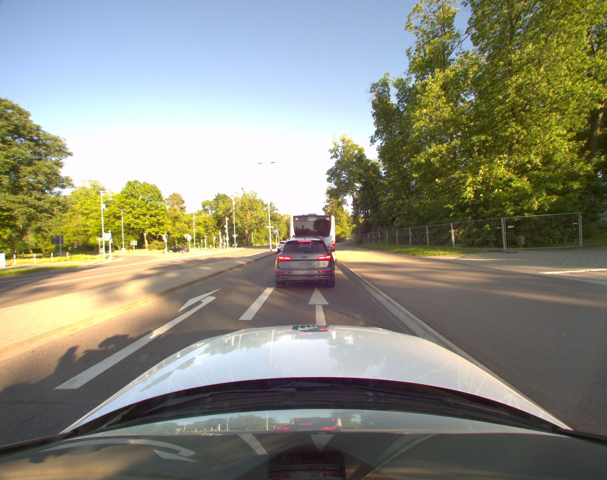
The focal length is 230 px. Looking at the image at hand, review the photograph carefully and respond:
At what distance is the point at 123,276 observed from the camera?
35.6 feet

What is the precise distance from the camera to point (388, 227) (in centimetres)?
3365

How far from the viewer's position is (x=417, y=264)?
10343mm

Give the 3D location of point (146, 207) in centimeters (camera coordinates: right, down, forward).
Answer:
(-4705, -898, 6630)

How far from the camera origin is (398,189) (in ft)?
96.7

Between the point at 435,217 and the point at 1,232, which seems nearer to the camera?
the point at 435,217

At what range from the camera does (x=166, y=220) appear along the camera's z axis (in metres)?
72.6

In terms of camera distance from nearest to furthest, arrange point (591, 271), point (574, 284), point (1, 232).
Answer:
point (574, 284)
point (591, 271)
point (1, 232)

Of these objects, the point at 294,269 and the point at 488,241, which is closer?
the point at 294,269

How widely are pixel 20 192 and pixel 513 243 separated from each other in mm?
47314

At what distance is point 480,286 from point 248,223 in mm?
66107

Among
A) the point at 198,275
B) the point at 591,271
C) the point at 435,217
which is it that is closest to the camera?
the point at 591,271

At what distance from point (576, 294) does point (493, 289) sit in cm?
131

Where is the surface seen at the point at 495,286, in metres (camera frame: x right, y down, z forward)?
(4.61, 1.16, 5.58)

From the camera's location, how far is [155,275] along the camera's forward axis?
10745 mm

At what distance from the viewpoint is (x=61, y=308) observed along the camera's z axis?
16.1ft

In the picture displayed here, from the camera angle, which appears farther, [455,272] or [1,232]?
[1,232]

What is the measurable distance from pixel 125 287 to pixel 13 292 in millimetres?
4032

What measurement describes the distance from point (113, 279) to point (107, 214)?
73224mm

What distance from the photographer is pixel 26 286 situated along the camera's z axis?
891cm

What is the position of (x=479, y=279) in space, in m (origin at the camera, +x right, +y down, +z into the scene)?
(4.96, 1.15, 6.54)

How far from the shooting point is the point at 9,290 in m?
8.09

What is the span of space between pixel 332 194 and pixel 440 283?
128ft
